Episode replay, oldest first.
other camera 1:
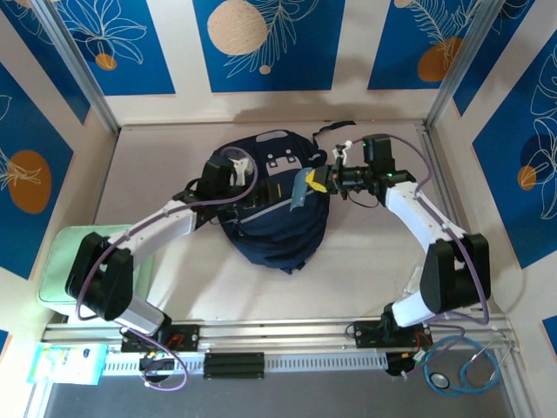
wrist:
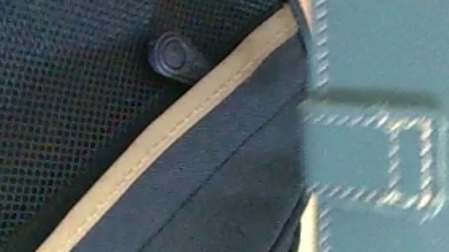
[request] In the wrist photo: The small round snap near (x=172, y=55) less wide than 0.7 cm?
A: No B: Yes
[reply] A
